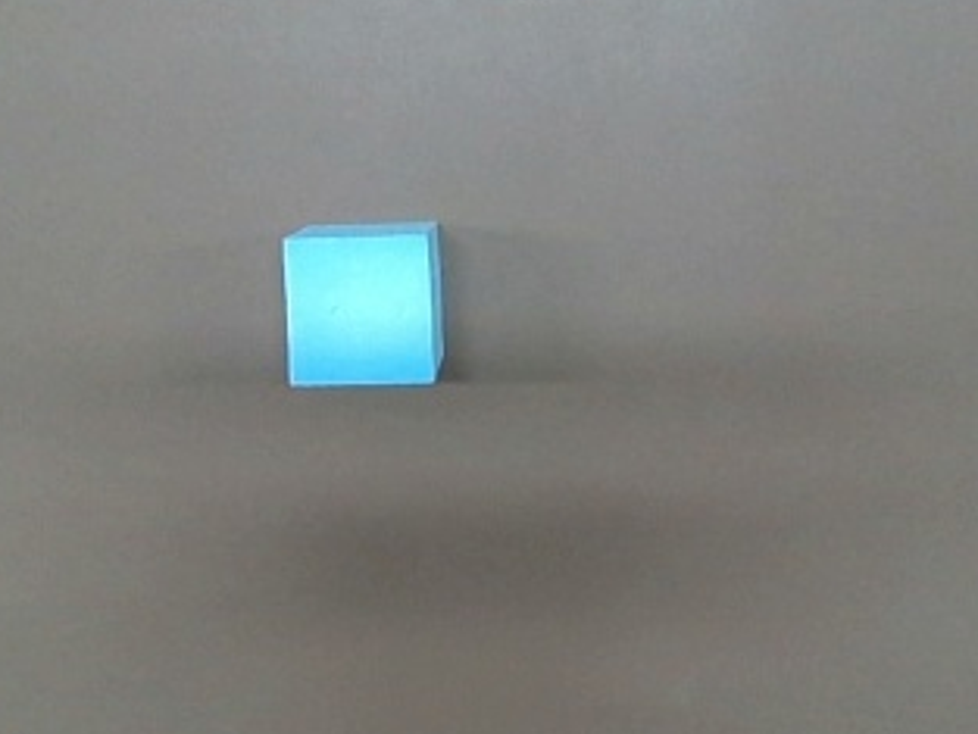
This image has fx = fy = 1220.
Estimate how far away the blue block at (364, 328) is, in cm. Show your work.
Physical span ≈ 6.4 cm
Edge pixels: (360, 227), (367, 386)
Span in the image = √((367 − 360)² + (386 − 227)²) = 159 px
Depth = focal length × physical span ÷ span in the image = 1220 × 6.4 ÷ 159 = 49.1 cm
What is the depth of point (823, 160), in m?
0.523
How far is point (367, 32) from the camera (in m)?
0.523
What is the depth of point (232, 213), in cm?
53.8
